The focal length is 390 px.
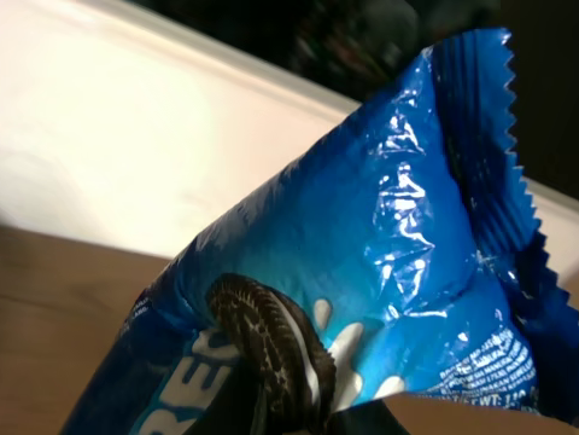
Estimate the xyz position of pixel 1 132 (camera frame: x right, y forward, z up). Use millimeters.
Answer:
(-376, 509, 111)

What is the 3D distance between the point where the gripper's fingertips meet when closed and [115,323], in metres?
0.56

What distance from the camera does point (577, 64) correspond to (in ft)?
2.12

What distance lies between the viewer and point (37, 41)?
1.463 ft

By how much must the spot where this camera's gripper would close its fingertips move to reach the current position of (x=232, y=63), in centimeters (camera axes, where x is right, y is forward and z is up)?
(-7.3, 40.4, 23.0)

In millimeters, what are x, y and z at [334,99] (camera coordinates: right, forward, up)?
(66, 571, 171)

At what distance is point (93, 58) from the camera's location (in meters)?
0.47

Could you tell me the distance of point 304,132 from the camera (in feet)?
1.89

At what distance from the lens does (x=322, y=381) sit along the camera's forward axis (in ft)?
0.22

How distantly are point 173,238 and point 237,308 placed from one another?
628 millimetres

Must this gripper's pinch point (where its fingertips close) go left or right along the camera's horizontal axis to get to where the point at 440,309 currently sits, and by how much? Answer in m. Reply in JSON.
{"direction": "right", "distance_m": 0.030}

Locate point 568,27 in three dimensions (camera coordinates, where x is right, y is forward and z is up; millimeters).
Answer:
(438, 605, 298)

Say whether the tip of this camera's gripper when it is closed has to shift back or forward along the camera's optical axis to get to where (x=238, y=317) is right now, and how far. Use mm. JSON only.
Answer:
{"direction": "back", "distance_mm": 20}

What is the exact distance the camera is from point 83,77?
18.90 inches

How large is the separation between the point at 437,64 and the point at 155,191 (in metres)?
0.57

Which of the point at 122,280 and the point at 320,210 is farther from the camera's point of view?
the point at 122,280

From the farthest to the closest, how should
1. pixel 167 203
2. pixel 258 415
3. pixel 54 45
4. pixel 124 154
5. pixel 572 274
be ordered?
pixel 572 274
pixel 167 203
pixel 124 154
pixel 54 45
pixel 258 415

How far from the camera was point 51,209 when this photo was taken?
0.60m

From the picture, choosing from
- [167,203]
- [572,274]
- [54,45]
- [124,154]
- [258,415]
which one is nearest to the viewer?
[258,415]

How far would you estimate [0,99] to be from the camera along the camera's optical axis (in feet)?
1.58

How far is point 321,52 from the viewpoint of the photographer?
59.7 centimetres

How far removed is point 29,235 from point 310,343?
689 mm

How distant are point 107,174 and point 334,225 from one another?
0.57 metres

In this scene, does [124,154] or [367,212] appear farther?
[124,154]

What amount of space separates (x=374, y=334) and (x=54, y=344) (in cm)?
57.7

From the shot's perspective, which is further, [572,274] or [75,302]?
[572,274]

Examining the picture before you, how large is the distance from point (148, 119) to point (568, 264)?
969 mm
